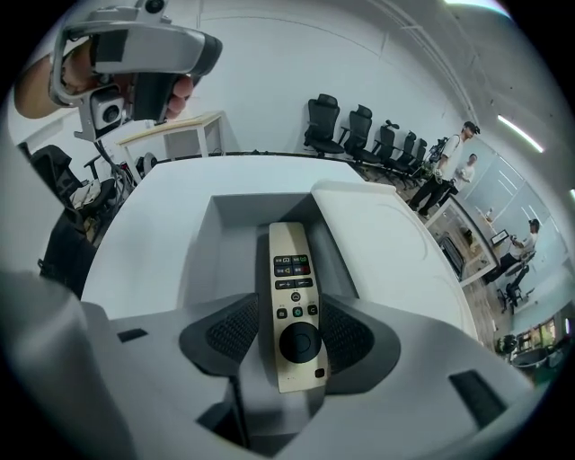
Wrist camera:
The distance between the lens and the surface at (210, 118) is 113 centimeters.
Comparing the surface at (173, 143) with the surface at (329, 167), the object at greater depth is the surface at (173, 143).
The depth of the surface at (281, 106) is 163 centimeters.
Measured from the camera, the surface at (218, 140) is 189 centimeters away.
The camera depth at the surface at (238, 290) is 14 centimeters.
